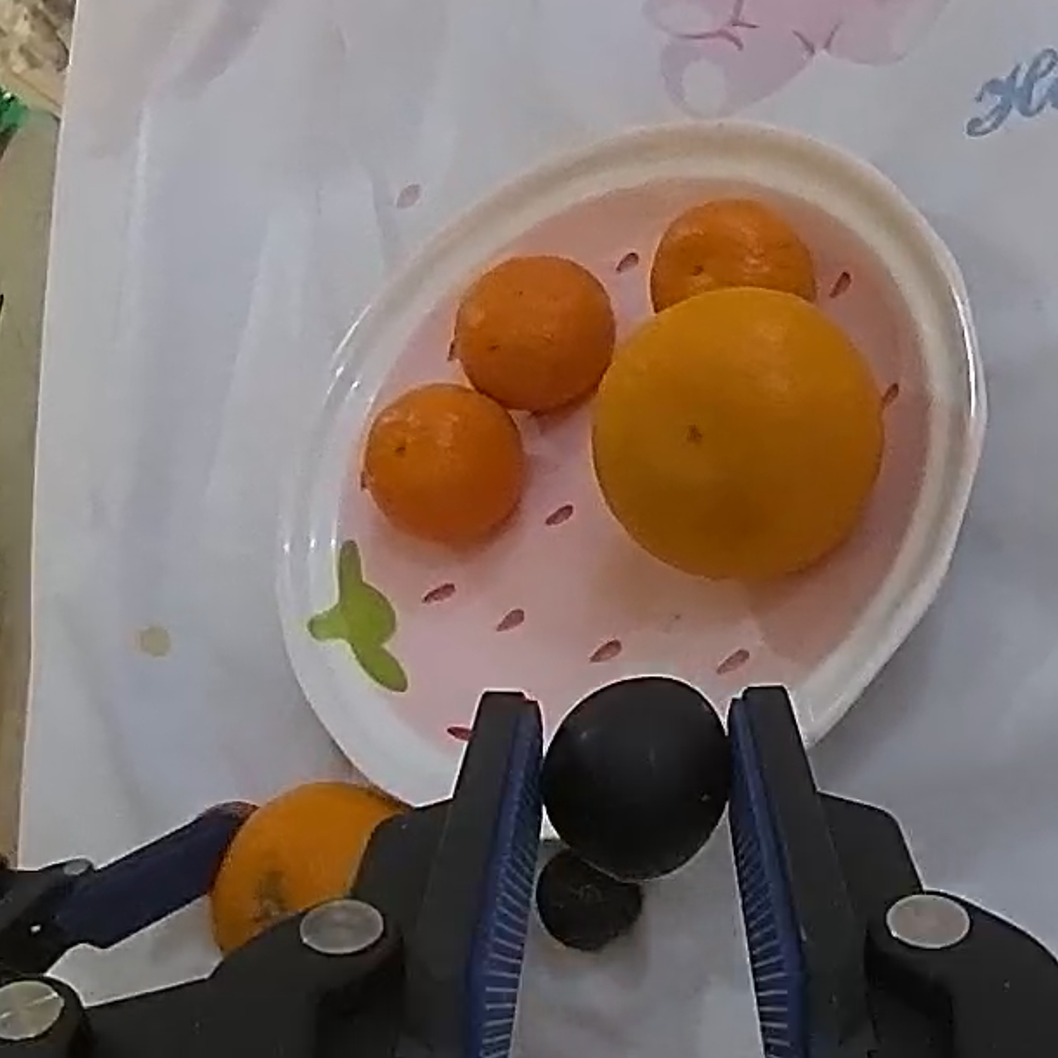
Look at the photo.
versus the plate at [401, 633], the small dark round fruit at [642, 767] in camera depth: closer
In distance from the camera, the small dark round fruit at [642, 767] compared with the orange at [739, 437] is closer.
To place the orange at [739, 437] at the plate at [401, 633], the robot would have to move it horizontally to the left in the image.
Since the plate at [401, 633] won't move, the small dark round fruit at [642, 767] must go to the left in the image to meet it.
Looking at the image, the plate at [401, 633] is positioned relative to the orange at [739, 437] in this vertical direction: down.
